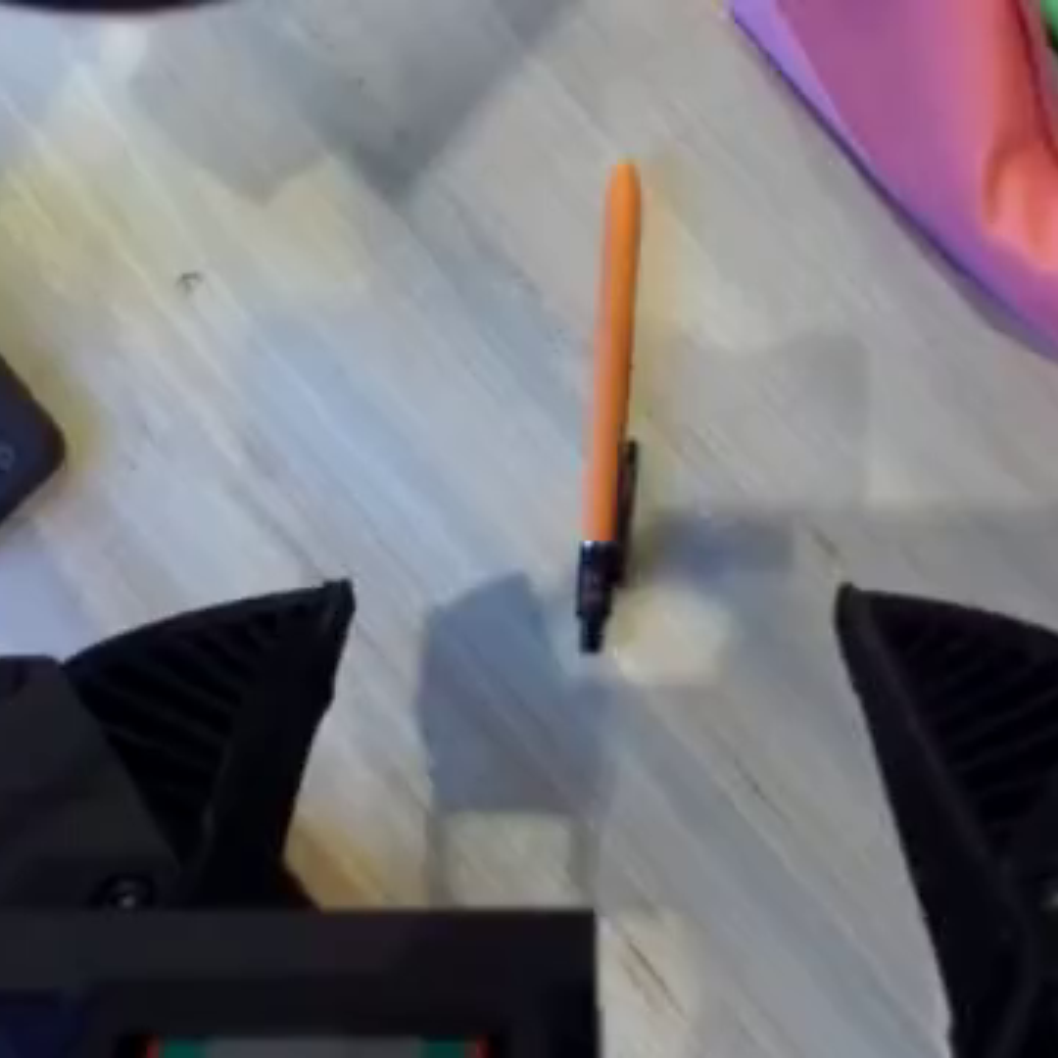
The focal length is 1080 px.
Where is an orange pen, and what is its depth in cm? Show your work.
Pixel: (612, 451)
Edge pixels: (598, 648), (632, 165)
Apparent size = √((632 - 598)² + (648 - 165)²) = 484 px
Actual size ≈ 14.5 cm
Distance = focal length · actual size / apparent size = 1080 · 14.5 / 484 = 32.4 cm
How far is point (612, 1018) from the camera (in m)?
0.34
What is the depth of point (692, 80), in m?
0.32
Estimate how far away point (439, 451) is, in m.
0.34
